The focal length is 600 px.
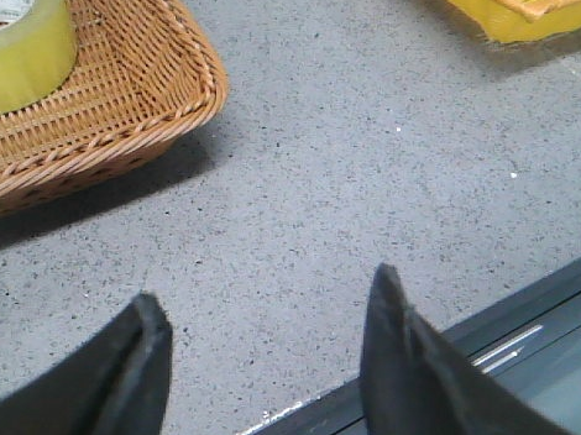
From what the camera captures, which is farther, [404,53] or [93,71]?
[404,53]

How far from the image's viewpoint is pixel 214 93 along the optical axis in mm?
336

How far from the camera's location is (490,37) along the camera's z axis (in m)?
0.443

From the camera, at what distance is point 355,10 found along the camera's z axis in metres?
0.485

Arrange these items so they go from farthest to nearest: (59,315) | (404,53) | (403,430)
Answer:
(404,53) > (59,315) > (403,430)

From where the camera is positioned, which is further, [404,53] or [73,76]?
[404,53]

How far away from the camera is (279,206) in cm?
37.3

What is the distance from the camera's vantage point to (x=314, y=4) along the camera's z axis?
1.597ft

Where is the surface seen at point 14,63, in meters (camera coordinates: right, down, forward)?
(-0.165, -0.092, 0.359)

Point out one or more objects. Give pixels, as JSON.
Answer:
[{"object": "brown basket", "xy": [127, 118]}]

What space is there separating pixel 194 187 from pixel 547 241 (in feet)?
0.709

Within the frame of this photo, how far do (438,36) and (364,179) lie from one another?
15.7 cm

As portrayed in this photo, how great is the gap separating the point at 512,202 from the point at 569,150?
0.065m

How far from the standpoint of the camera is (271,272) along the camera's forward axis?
0.347 meters

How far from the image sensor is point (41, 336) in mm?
318

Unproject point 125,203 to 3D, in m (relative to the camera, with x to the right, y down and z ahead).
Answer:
(-0.101, -0.009, 0.368)

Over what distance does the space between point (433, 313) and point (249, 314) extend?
3.99 inches

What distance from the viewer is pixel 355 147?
404mm
